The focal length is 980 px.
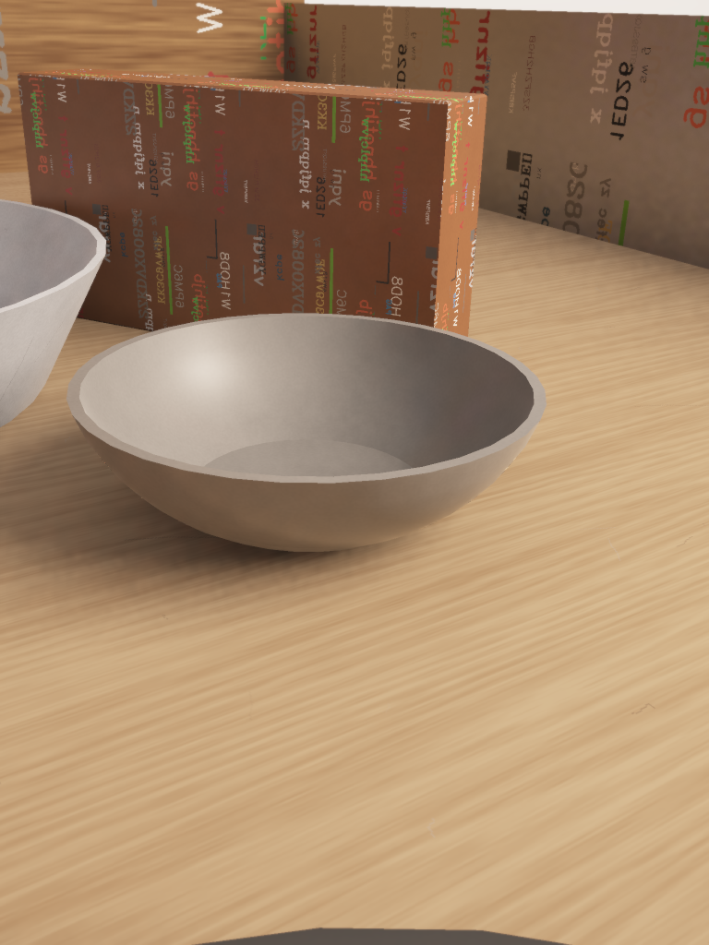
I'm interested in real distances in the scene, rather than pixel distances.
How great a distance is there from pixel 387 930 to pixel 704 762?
8.5cm

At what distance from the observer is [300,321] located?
30.3 cm

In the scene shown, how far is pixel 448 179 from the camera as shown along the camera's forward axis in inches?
12.79

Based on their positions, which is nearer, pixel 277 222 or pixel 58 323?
pixel 58 323

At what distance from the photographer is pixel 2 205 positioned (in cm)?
39.9

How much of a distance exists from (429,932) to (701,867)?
0.199 feet

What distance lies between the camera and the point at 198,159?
357mm

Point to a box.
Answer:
(260, 194)

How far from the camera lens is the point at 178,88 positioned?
1.146 ft

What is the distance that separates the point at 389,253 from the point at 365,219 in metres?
0.014

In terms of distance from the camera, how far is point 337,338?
11.94 inches

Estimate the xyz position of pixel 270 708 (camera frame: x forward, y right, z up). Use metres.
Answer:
(0.188, -0.016, -0.045)

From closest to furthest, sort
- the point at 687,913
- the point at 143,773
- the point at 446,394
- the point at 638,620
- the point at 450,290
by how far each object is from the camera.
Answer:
the point at 687,913
the point at 143,773
the point at 638,620
the point at 446,394
the point at 450,290

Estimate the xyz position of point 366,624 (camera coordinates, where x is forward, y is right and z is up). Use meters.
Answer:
(0.214, 0.003, -0.033)

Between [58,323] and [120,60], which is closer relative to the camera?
[58,323]

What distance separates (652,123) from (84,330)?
32.9 cm

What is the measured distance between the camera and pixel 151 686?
0.193m

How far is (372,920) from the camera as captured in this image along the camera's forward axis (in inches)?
5.70
